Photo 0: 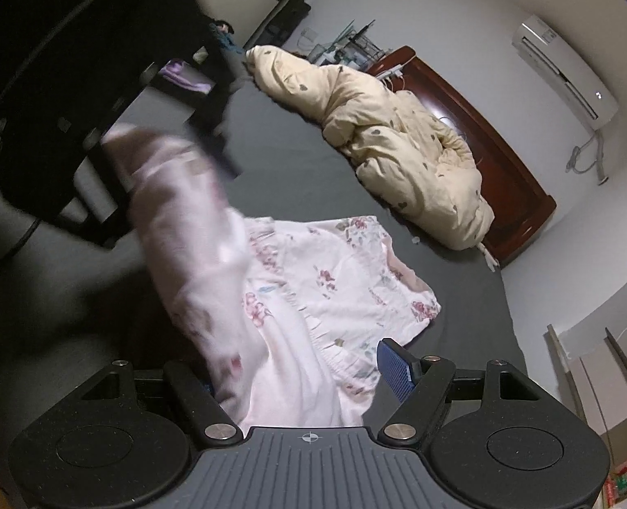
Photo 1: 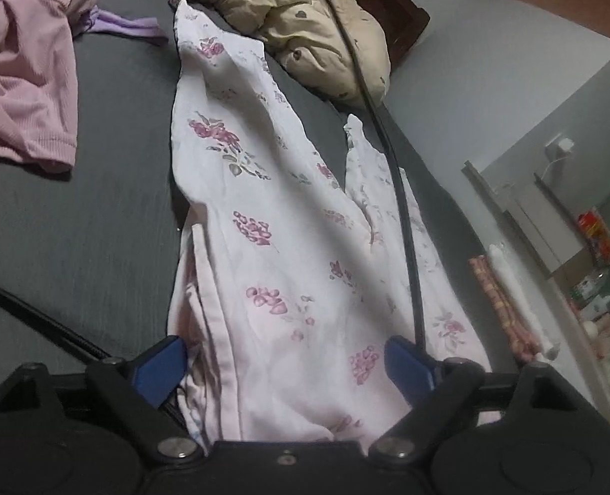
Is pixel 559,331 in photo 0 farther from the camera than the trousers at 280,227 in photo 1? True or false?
True

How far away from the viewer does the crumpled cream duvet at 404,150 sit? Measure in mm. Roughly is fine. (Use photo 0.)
About 685 mm

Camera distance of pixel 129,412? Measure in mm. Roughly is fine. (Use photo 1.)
About 68 mm

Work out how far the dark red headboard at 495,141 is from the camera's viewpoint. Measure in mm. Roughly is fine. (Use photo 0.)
About 1554 mm

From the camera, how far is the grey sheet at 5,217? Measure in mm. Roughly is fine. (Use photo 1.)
About 120 mm

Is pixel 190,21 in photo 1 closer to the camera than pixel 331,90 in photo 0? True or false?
True

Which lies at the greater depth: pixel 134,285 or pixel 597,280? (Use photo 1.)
Pixel 597,280

